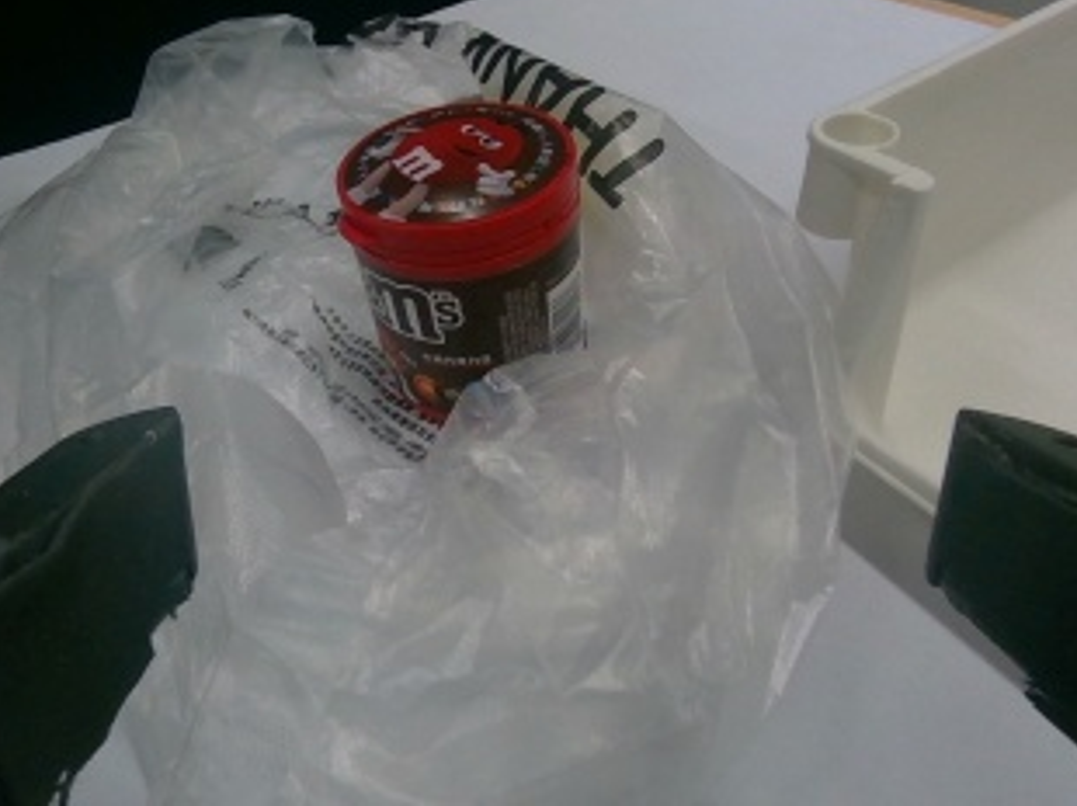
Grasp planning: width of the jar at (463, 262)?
6cm.

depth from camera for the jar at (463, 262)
18cm.

